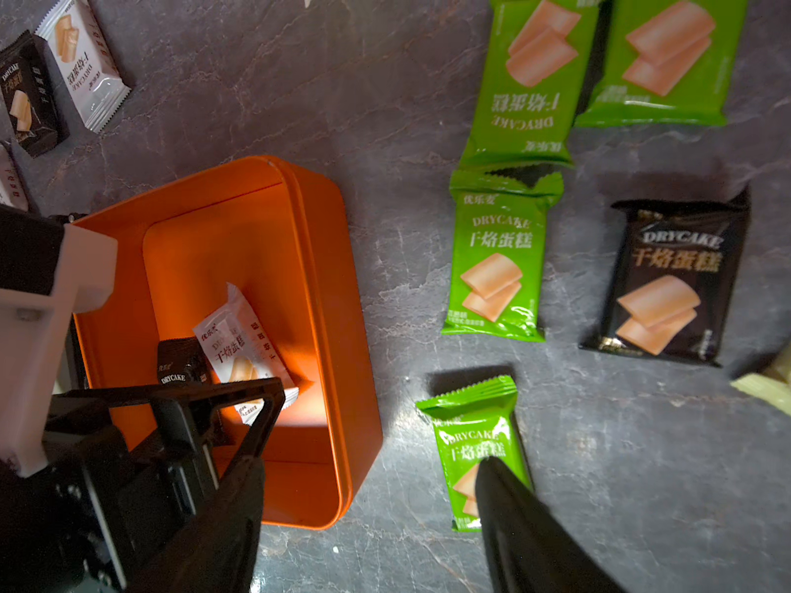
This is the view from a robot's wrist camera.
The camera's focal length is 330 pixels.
Where does the cream packet at (241, 353) sit laterally compared with the fingertips? -> Close to 0.089 m left.
How far are the fingers' ends from the glossy green cookie packet at (541, 31)? -> The gap is 0.187 m.
If I wanted my jaws lined up with the black packet at (683, 241), how far would I slide sideways? -> Should be 0.132 m right.
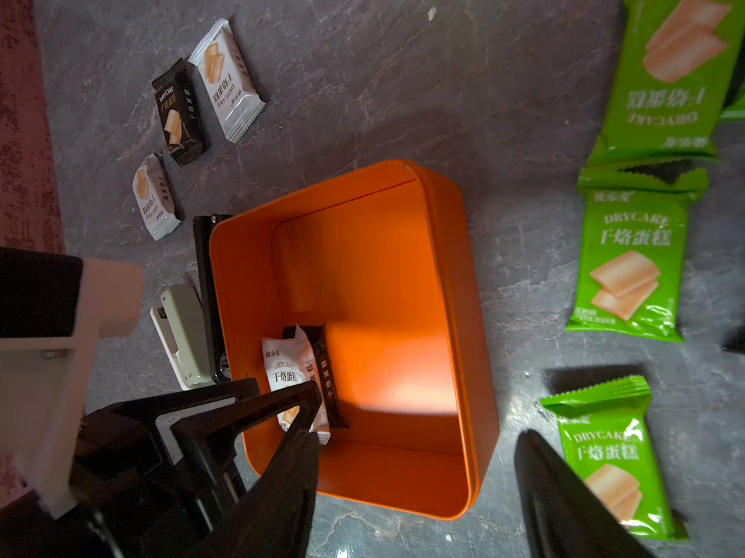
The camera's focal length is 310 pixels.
Where does the white packet at (218, 59) sit laterally compared with the fingertips? -> Close to 0.177 m left.
How far are the fingers' ends from the green packet at (684, 37)? -> The gap is 0.196 m.
If I wanted my jaws lined up with the black packet at (174, 91), how far would I slide sideways? -> Should be 0.240 m left.
